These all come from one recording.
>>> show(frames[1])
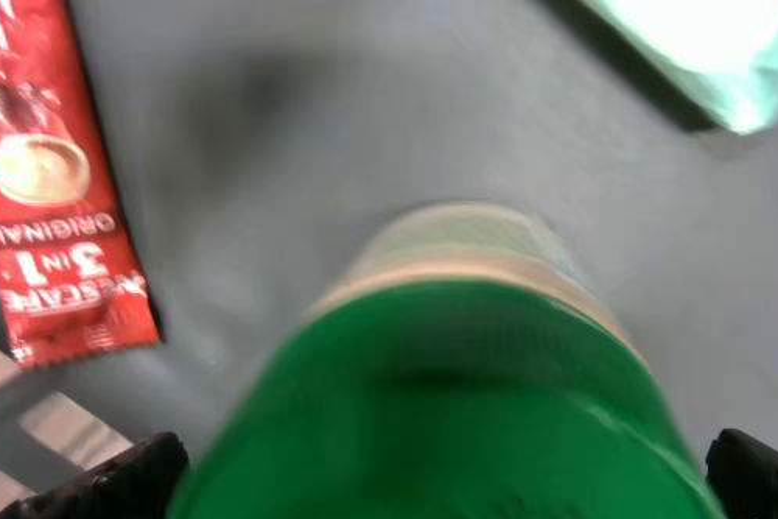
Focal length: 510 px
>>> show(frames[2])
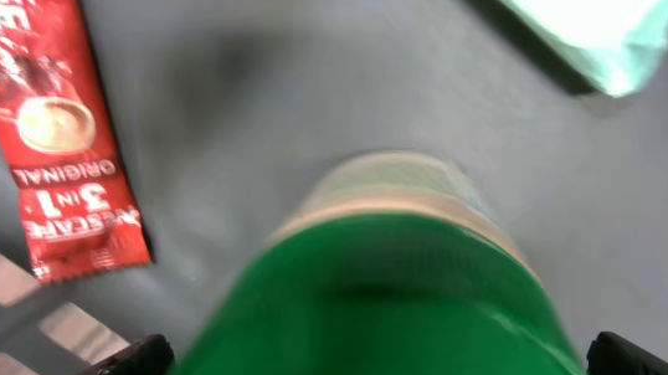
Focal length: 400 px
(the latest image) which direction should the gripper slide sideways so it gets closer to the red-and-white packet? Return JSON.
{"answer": "left"}
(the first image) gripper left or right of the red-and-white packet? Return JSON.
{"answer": "right"}
